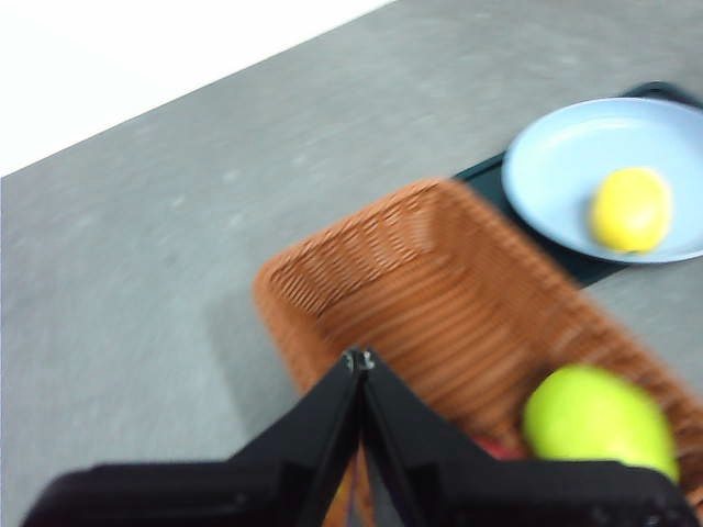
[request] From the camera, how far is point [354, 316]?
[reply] approx. 16.6 inches
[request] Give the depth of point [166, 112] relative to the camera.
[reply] approx. 26.7 inches
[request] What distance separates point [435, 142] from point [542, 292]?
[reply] approx. 9.9 inches
